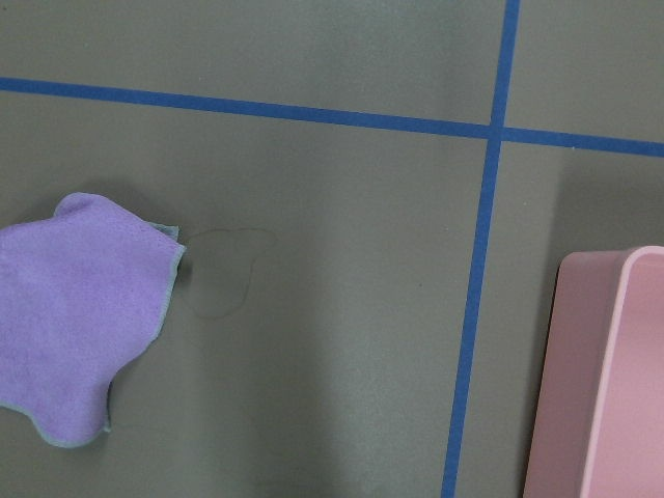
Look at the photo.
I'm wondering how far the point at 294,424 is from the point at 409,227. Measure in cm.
Close to 17.7 centimetres.
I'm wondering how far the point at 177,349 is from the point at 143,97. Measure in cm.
Close to 19.7 centimetres.
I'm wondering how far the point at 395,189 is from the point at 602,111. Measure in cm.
Close to 16.0 centimetres.
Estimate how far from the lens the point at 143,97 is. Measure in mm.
366 millimetres.
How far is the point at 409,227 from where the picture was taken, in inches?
Estimated at 14.2 inches.
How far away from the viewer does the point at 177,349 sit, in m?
Approximately 0.380 metres.
